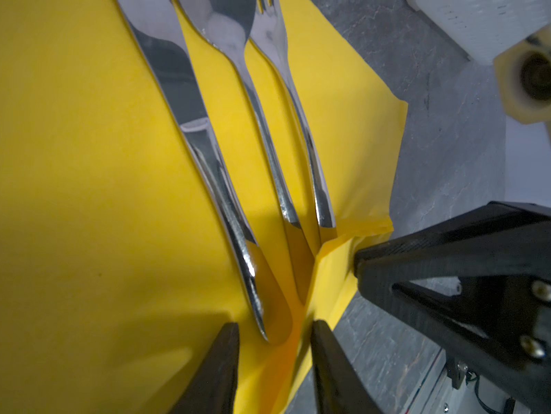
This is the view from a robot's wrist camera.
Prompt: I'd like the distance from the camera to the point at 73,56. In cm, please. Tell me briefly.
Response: In camera coordinates, the point at 73,56 has a depth of 6.2cm.

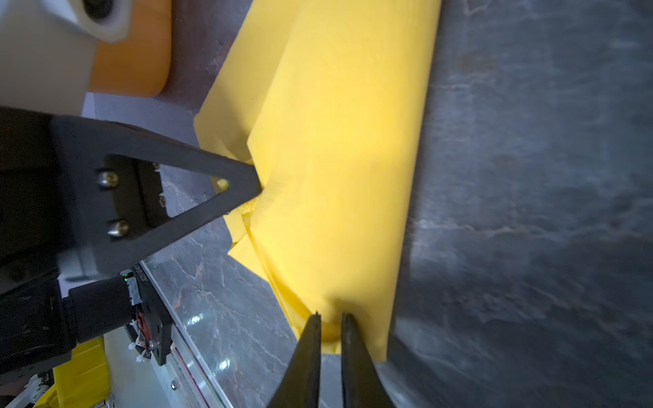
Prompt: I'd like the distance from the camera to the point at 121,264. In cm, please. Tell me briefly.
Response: In camera coordinates, the point at 121,264 has a depth of 10.4cm.

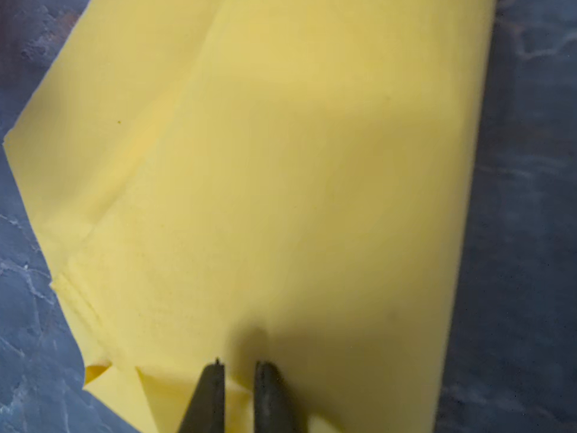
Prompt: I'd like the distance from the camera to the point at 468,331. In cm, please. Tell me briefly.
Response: In camera coordinates, the point at 468,331 has a depth of 8.6cm.

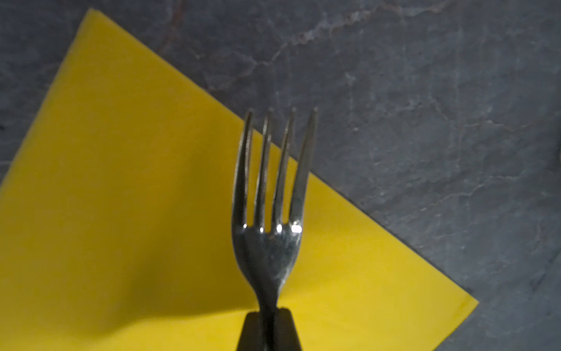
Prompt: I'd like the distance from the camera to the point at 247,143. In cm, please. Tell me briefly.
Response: In camera coordinates, the point at 247,143 has a depth of 7.9cm.

